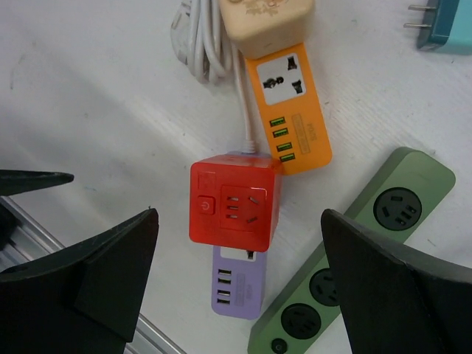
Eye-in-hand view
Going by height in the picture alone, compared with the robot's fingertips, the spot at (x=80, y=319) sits lower.
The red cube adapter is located 0.049 m from the end effector's fingertips.
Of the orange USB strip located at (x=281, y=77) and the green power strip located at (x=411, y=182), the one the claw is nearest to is the orange USB strip.
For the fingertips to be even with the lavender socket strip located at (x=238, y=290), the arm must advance 0.014 m.
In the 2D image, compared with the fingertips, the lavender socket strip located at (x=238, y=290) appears lower.
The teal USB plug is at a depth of 0.211 m.
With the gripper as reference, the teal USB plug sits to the right.
